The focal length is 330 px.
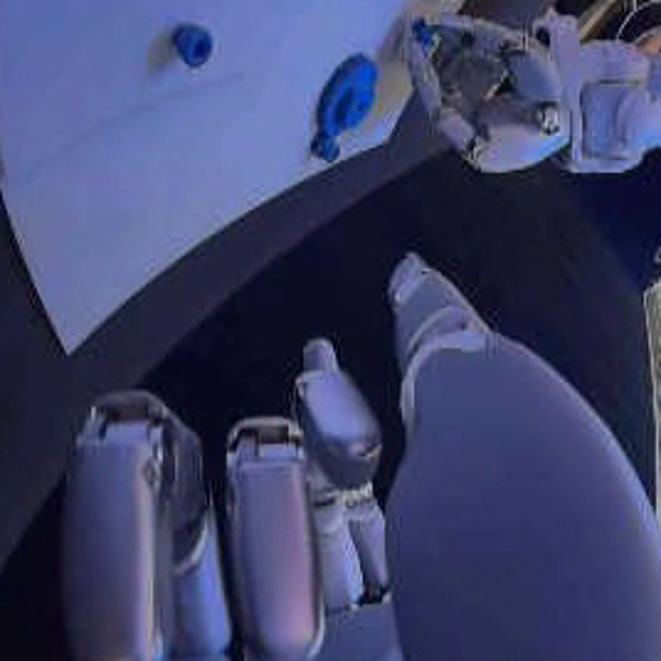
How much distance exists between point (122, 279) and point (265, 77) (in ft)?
0.408

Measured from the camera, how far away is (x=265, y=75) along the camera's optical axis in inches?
7.13

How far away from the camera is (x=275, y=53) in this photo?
17.4cm

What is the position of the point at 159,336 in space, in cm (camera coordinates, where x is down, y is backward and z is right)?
(0.0, -26.8, -14.4)

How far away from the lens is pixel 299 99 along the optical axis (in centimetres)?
22.1

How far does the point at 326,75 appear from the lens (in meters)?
0.222

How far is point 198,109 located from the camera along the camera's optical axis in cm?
16.2

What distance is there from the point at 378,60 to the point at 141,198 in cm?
20.2

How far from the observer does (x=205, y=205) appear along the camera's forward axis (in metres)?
0.218

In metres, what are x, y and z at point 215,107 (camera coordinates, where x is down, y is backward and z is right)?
(-0.098, -0.170, -0.066)

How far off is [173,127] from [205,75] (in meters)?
0.025

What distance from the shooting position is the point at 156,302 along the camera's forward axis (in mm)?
244

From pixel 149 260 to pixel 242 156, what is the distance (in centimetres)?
7.9

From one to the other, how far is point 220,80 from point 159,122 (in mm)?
36

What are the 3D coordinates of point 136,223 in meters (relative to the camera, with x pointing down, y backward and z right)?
(-0.050, -0.174, -0.109)

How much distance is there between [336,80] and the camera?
0.229m

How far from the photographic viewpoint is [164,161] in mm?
165
